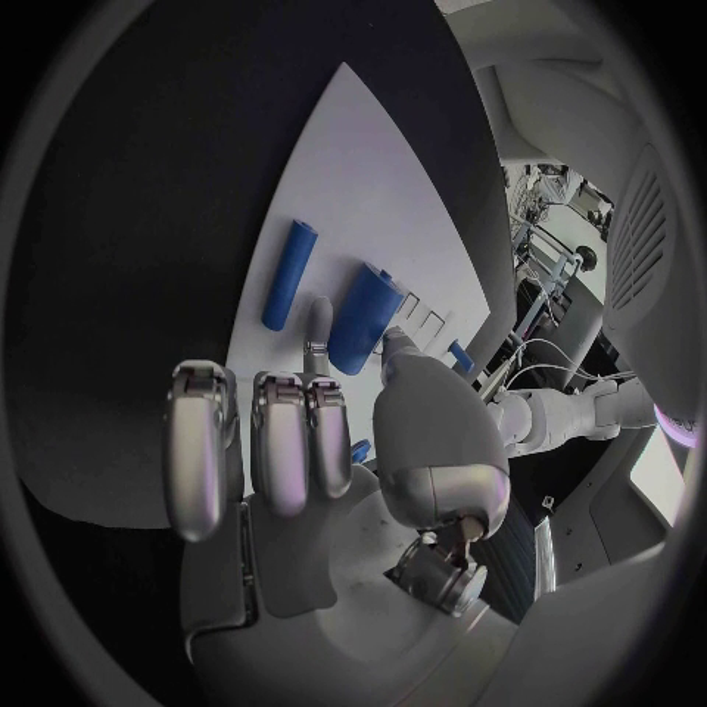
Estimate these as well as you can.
- How far into the scene is point [358, 177], counting from the camera?
A: 0.099 meters
B: 0.383 meters
C: 0.195 meters
- A
- When you look at this picture and think about how far things are from the camera, which would you say is nearer, point [271, 211] or point [396, 201]?
A: point [396, 201]
B: point [271, 211]
- B
- What's the z-distance of point [290, 360] from the camera?
A: 0.047 meters
B: 0.026 meters
C: 0.150 meters
D: 0.084 meters
- C
- How far are point [299, 265] and point [290, 360] from each other?
A: 0.103 meters
B: 0.070 meters
C: 0.048 meters
D: 0.032 meters
- B
- Please tell me whether point [299, 265] or point [352, 343] is farther from the camera.
A: point [299, 265]
B: point [352, 343]
- B
- Checking: how far is point [340, 304] from my camera right now?
A: 0.254 meters
B: 0.146 meters
- B
- Report the point-to-point distance between point [396, 201] and point [358, 177].
A: 0.016 meters
B: 0.035 meters
- B
